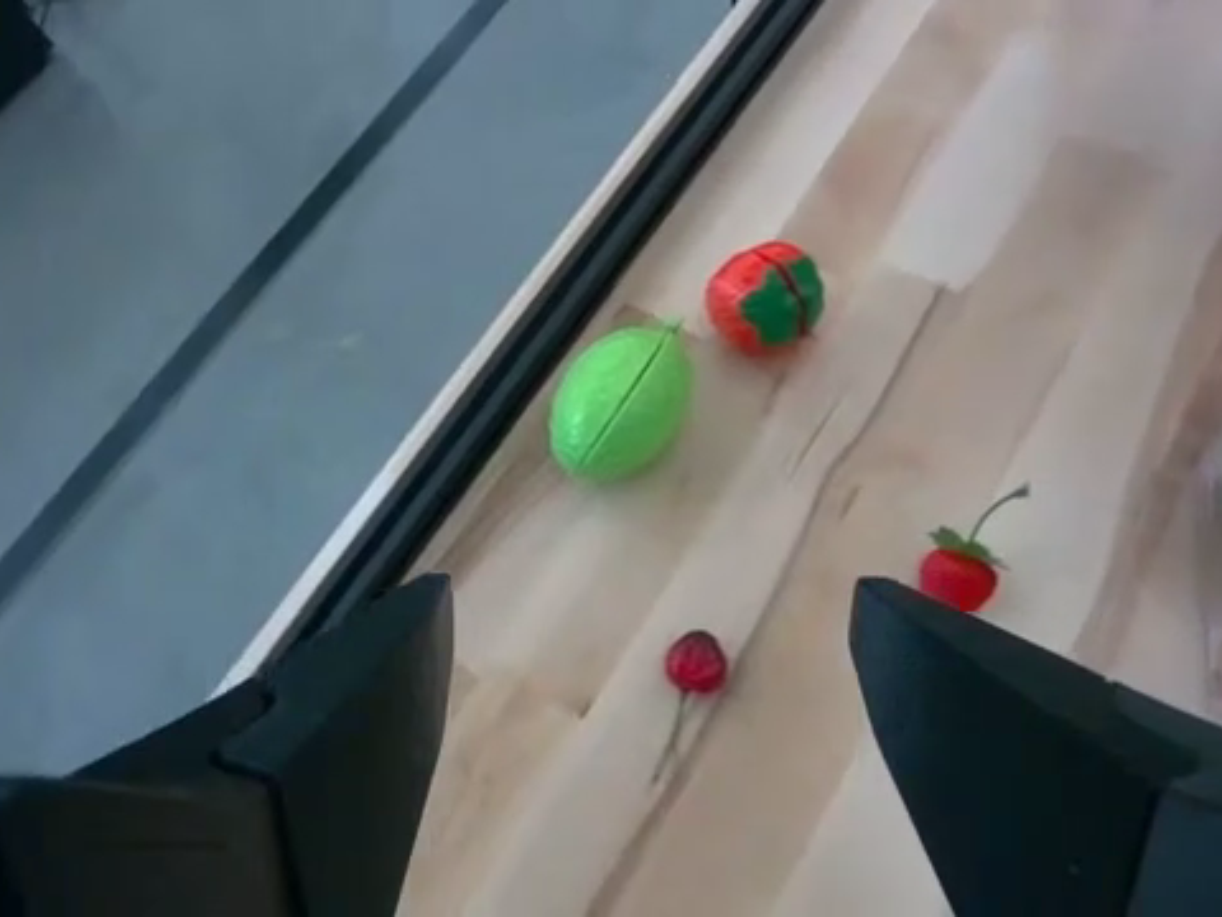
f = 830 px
What's the actual width across the green fruit near (619, 403)? [centimetres] Answer in a sentence. The true width of the green fruit near (619, 403) is 5.3 centimetres.
Report the depth value at the green fruit near (619, 403). [centimetres] Answer in a sentence. The green fruit near (619, 403) is at a depth of 31.3 centimetres.
Tell me the distance between the camera and the small strawberry near (961, 569). [centimetres] Answer in a sentence. As far as I can tell, the small strawberry near (961, 569) is 28.1 centimetres from the camera.
